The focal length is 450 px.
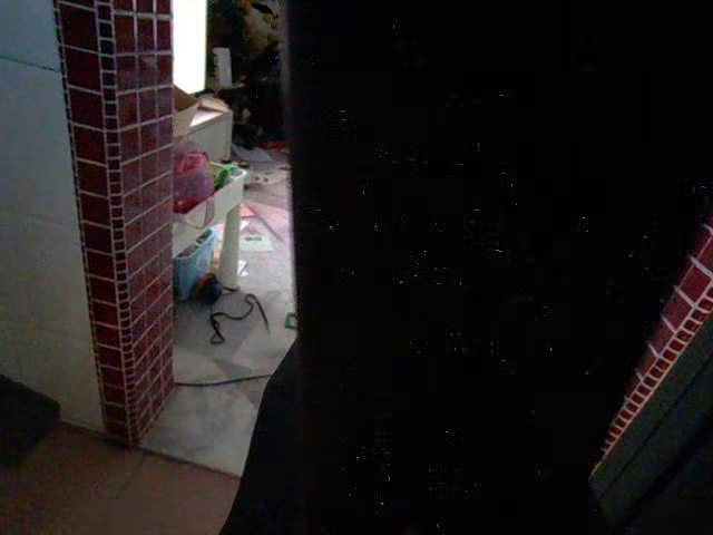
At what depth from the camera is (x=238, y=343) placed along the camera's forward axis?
4.224 ft

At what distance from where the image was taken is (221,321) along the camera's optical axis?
1.351 m

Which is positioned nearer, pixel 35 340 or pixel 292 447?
pixel 292 447

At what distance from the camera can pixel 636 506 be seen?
2.676 feet

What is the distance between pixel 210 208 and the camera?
3.676 ft

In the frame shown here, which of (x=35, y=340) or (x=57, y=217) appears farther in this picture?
(x=35, y=340)

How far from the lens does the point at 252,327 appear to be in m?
1.361

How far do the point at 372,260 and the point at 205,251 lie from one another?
144.6cm

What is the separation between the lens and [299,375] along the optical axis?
64 millimetres

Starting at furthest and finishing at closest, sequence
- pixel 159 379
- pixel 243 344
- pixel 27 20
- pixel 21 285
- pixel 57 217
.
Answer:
pixel 243 344 > pixel 159 379 > pixel 21 285 > pixel 57 217 > pixel 27 20

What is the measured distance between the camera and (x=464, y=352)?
0.216 feet

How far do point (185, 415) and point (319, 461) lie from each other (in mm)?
1100

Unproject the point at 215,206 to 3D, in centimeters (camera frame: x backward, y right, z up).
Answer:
(-118.3, -36.6, 15.0)

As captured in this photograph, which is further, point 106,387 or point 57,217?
point 106,387

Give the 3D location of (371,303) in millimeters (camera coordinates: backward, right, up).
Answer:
(-64, 2, -5)

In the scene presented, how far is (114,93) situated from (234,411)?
0.755 metres

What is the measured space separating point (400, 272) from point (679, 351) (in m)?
0.818

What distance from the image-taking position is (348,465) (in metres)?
0.070

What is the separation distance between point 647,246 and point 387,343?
38mm

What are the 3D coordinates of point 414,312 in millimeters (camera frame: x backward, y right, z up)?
(-65, 8, -7)

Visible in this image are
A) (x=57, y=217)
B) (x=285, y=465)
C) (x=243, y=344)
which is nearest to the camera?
(x=285, y=465)

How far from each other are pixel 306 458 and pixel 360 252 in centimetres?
3.3

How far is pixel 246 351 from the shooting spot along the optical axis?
1267mm
